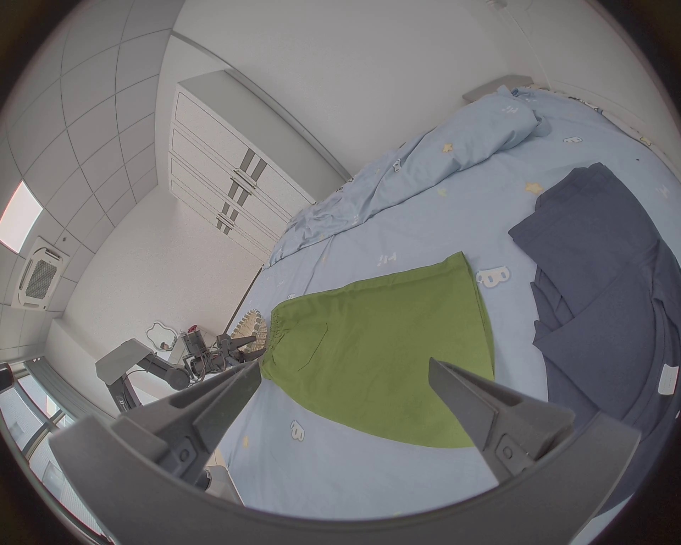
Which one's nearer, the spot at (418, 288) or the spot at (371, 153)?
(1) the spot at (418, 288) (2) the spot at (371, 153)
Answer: 1
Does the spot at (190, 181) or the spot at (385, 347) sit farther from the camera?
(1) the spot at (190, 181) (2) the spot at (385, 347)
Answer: 1
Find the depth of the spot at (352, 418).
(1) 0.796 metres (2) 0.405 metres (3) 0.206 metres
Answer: 3
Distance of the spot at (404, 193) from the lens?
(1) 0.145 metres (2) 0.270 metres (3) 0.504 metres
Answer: 3
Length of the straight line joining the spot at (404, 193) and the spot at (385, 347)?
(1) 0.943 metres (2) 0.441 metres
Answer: 2
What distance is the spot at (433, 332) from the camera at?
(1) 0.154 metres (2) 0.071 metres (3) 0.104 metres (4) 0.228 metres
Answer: 4
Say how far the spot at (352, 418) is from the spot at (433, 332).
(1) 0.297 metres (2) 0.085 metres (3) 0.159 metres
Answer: 3
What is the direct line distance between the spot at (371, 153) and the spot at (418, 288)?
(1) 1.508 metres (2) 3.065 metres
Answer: 1
